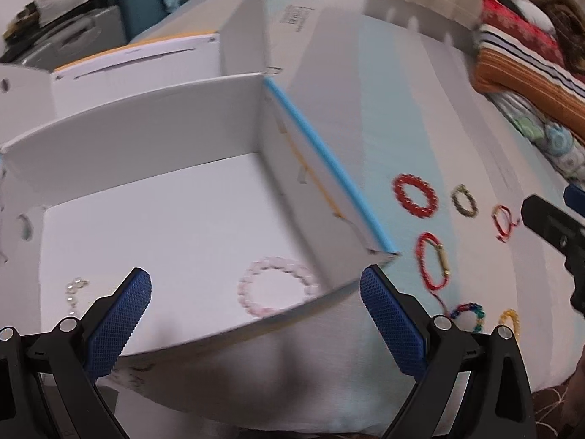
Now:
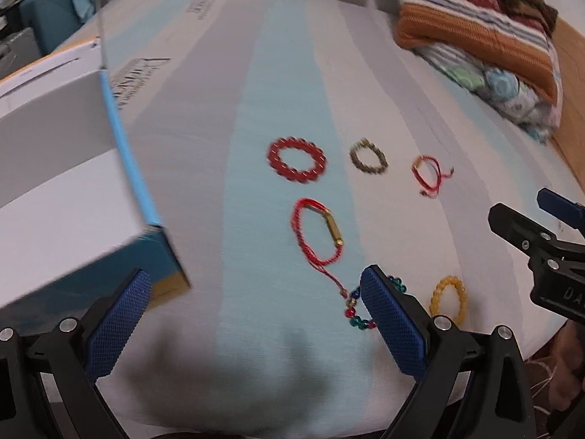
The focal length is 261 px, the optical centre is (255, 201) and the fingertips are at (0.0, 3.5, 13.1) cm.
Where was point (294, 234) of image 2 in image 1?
[417, 261]
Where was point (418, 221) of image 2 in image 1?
[495, 261]
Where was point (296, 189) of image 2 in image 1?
[416, 222]
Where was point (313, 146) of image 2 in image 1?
[427, 186]
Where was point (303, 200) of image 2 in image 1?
[424, 233]
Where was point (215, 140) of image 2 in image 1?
[350, 165]
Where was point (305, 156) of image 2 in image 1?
[421, 194]
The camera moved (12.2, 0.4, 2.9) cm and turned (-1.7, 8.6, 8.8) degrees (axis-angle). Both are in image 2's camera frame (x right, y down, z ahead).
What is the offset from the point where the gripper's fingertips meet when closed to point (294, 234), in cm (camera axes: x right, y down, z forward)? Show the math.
Match in image 1: (417, 261)
Lens distortion: too large to triangulate
Estimated depth ≈ 26.4 cm
Right of the camera ≈ 4.1 cm
Down from the camera ≈ 3.4 cm
From the fingertips = (right, down, depth) − fingertips = (4.1, 3.4, 26.4) − (0.0, 3.5, 13.1) = (4.1, -0.1, 13.3) cm
Is that point where the fingertips would close? no
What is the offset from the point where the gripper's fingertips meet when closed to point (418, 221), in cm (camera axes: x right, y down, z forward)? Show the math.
Match in image 1: (495, 261)
Lens distortion: too large to triangulate
Estimated depth ≈ 28.2 cm
Right of the camera ≈ 20.7 cm
Down from the camera ≈ 2.5 cm
From the fingertips = (right, down, depth) − fingertips = (20.7, 2.5, 28.2) − (0.0, 3.5, 13.1) = (20.7, -1.0, 15.1) cm
Is that point where the fingertips would close? no
